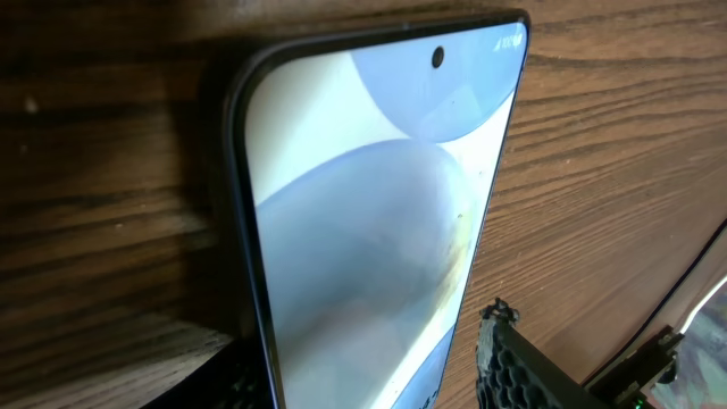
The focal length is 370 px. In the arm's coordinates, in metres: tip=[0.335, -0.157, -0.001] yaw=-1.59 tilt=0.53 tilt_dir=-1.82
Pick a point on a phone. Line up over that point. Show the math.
Phone: at (367, 111)
Where the gripper would land: (358, 332)
Offset right in the picture: about 0.002 m
Offset up in the picture: about 0.058 m
Picture right, in the arm's axes = (cos(yaw), sin(yaw)) = (cos(-1.59), sin(-1.59)) = (-0.019, -1.000)
Picture up, in the arm's axes = (-sin(yaw), cos(yaw)) = (1.000, -0.019)
Move = offset right * picture right + offset up * picture up = 0.002 * (-0.019, -1.000) + 0.058 * (1.000, -0.019) = (0.058, -0.003) m
Goal = tip + move = (0.335, -0.157) + (0.058, -0.003) = (0.393, -0.160) m
Length of the move = sqrt(0.058^2 + (-0.003)^2) = 0.058 m
Lined up already (within 0.02 m)? 0.058 >= 0.02, so no
